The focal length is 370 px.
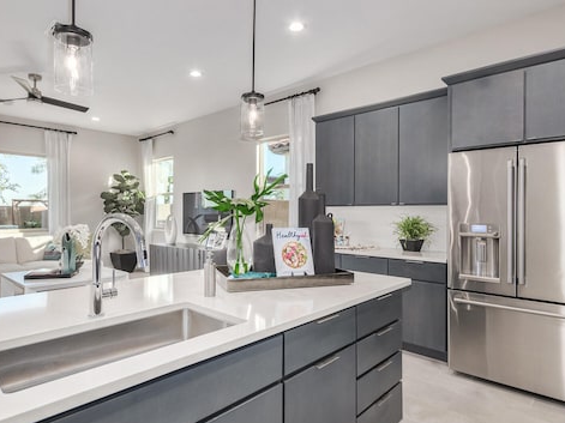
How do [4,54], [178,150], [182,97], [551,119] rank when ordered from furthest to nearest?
[178,150] → [182,97] → [4,54] → [551,119]

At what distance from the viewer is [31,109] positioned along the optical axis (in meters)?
5.51

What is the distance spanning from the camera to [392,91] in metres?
3.98

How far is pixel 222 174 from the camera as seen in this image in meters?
5.86

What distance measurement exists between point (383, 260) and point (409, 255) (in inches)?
9.1

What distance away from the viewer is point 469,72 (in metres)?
2.90

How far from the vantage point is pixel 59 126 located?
21.2ft

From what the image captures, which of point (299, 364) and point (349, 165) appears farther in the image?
point (349, 165)

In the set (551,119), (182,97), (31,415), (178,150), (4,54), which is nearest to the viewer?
(31,415)

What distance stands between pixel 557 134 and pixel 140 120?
5.85 meters

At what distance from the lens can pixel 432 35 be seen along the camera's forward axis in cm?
347

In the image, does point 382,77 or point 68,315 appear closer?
point 68,315

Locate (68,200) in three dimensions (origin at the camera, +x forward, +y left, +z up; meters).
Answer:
(6.41, 3.87, 0.20)

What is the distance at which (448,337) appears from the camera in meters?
3.01

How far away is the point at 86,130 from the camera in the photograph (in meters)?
6.82

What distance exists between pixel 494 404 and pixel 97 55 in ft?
14.8

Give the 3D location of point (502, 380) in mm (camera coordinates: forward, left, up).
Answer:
(2725, -1547, -1202)

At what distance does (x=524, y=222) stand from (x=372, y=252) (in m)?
1.31

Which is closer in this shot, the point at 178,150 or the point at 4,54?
the point at 4,54

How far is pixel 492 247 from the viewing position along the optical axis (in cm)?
277

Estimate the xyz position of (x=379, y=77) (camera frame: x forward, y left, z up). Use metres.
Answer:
(4.08, -1.03, 1.44)

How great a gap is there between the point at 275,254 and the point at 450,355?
1947 mm

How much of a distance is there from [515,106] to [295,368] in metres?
2.46
